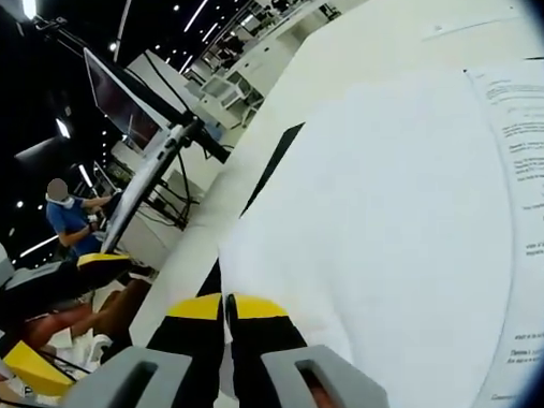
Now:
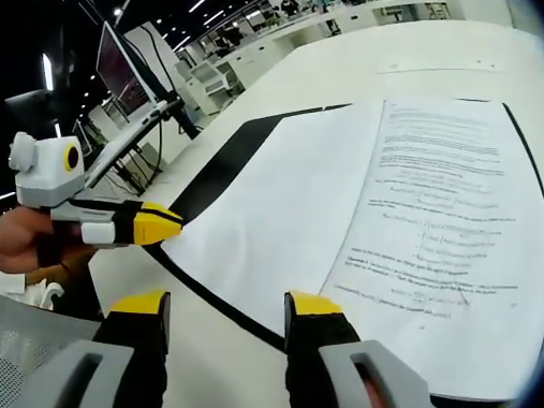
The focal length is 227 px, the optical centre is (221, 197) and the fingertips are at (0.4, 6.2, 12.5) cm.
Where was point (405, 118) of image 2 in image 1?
[507, 95]
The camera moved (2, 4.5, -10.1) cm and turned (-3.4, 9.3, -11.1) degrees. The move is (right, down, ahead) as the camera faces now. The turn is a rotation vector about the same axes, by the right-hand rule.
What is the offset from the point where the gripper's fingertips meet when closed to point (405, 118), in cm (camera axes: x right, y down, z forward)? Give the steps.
Match in image 1: (507, 95)
Lens distortion: too large to triangulate
Depth: about 18.1 cm
Right of the camera: about 20.5 cm
Down from the camera: about -8.8 cm
From the fingertips = (right, down, depth) - fingertips = (20.5, -8.8, 18.1) - (0.4, 6.2, 12.5) = (20.1, -15.0, 5.6) cm
Would the fingertips close on that exact spot? no
